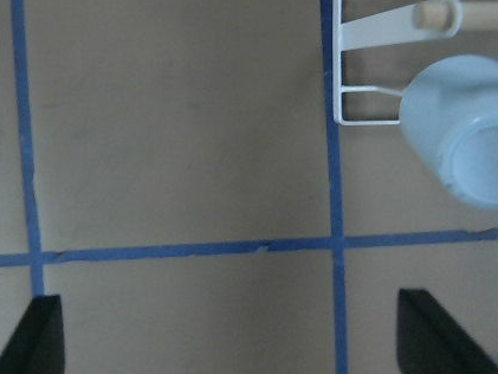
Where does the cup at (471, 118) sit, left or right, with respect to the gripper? Right
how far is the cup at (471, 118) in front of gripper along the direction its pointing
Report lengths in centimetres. Around 12.2 cm
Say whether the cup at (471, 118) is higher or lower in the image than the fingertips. Higher
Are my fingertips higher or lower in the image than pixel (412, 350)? Higher
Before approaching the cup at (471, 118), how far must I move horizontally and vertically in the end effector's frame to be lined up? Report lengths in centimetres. Right 13.2 cm / up 3.8 cm
